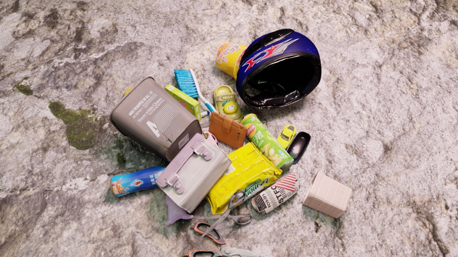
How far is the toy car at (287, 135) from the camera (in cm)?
112.1
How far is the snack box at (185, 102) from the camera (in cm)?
116.1
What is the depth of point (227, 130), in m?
1.081
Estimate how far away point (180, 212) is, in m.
0.971
